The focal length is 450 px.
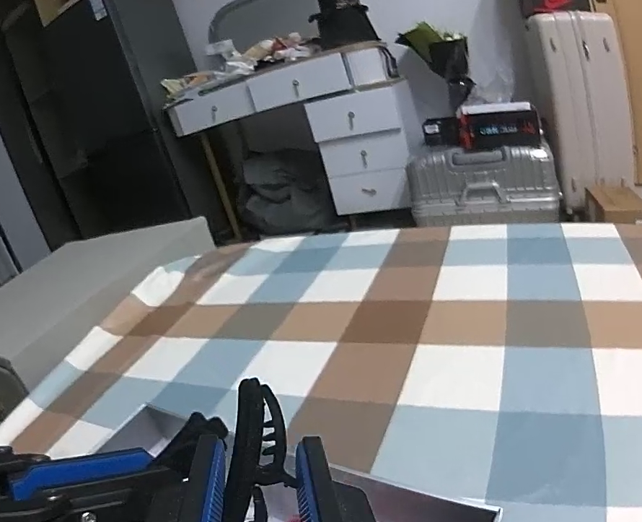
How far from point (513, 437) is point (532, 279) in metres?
0.180

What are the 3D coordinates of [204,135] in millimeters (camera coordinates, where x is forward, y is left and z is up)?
(1896, 502, 575)

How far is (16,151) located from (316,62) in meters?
1.992

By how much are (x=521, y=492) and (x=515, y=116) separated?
121.6cm

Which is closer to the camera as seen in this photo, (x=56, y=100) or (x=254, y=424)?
(x=254, y=424)

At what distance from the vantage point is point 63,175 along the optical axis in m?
2.211

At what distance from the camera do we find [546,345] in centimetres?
27.4

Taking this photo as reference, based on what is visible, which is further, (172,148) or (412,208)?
(172,148)

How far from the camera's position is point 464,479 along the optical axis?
0.196m

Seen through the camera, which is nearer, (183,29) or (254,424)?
(254,424)

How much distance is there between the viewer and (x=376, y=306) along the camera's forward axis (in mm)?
377

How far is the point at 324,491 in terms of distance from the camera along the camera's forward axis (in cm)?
8.7

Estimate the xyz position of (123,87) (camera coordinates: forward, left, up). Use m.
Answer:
(1.751, 0.842, 0.813)

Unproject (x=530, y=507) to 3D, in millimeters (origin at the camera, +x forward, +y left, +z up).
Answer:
(170, -104, -109)

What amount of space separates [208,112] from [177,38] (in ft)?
2.094

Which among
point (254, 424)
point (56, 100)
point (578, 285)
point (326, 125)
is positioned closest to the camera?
point (254, 424)

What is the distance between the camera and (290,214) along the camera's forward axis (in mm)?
1904

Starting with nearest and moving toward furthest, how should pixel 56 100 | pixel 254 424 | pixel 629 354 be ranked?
pixel 254 424 < pixel 629 354 < pixel 56 100

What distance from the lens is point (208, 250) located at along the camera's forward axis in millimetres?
635

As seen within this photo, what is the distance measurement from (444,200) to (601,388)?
3.802 feet

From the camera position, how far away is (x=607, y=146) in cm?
123.1

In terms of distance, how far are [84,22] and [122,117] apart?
52.9 cm

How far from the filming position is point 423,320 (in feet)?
1.116
